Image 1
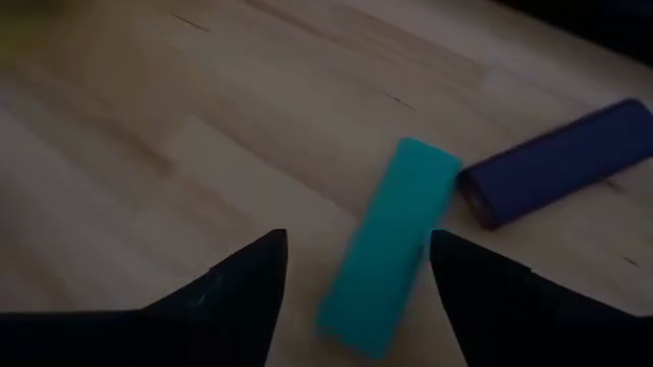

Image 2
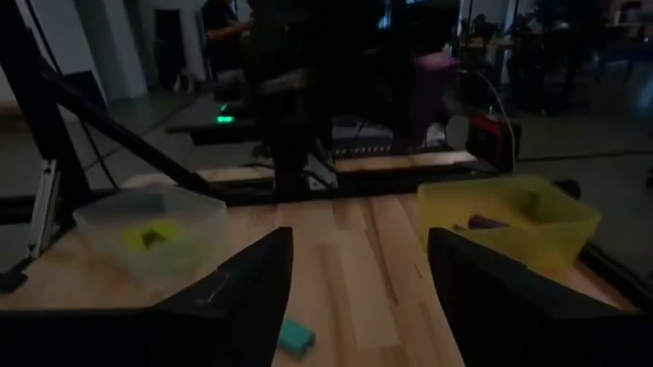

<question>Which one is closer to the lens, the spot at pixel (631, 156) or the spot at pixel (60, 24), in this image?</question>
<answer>the spot at pixel (631, 156)</answer>
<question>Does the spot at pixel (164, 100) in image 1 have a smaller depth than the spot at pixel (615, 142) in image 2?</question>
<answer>yes</answer>
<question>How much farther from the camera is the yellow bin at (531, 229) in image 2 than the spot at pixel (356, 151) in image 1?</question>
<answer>8.9 in</answer>
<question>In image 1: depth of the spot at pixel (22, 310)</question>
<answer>about 5.1 in</answer>
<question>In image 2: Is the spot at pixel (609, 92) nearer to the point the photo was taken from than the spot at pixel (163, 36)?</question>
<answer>yes</answer>
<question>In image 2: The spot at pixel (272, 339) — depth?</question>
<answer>about 3.3 in</answer>
